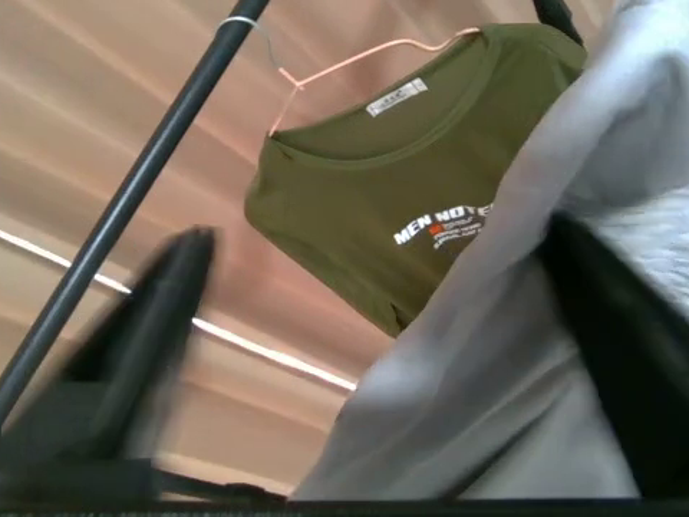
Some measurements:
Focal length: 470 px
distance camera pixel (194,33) 0.649 meters
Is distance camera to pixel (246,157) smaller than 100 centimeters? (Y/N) Y
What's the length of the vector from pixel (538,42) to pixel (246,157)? 0.472 meters
